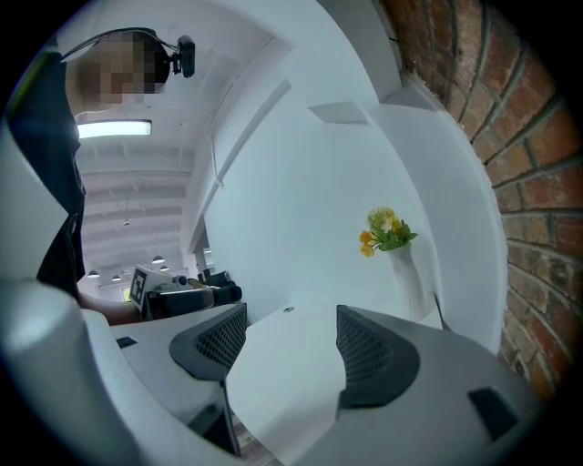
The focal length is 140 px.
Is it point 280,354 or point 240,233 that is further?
point 240,233

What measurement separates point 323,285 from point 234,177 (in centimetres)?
118.7

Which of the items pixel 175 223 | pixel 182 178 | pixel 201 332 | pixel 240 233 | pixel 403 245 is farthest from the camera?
pixel 175 223

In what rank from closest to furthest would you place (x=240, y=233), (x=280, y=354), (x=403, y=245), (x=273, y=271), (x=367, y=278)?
(x=403, y=245) < (x=280, y=354) < (x=367, y=278) < (x=273, y=271) < (x=240, y=233)

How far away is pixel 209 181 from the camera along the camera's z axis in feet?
5.14

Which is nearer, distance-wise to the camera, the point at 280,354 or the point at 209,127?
the point at 280,354

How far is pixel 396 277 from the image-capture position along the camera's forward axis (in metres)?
0.33

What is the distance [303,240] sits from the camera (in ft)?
2.40

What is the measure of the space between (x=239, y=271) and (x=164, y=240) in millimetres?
5416

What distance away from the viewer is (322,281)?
68.2 centimetres

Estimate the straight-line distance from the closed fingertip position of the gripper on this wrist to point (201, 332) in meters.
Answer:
0.07

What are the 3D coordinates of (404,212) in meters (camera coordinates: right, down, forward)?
(0.392, -0.076, 0.402)

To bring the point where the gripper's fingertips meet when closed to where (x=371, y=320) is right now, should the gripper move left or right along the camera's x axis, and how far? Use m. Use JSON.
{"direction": "right", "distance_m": 0.051}

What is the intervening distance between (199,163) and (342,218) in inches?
97.45

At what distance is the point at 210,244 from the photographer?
1937mm

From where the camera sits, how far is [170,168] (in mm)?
2029

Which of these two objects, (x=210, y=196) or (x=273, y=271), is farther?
(x=210, y=196)

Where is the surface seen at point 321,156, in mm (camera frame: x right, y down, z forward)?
(139, -375, 600)

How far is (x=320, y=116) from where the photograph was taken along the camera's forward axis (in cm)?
49.8

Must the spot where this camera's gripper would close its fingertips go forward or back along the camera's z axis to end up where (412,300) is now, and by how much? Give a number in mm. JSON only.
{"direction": "forward", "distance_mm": 186}

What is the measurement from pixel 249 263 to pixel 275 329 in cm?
69.1

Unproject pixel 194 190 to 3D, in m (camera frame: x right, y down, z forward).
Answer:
(-1.869, -0.839, 2.257)

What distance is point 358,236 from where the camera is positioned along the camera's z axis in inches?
20.95

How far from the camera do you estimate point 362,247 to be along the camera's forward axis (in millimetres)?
349

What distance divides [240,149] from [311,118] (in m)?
0.78

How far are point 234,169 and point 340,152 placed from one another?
3.385 feet

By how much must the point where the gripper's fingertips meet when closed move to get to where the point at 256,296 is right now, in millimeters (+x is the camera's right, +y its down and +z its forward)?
(-312, 505, 1051)
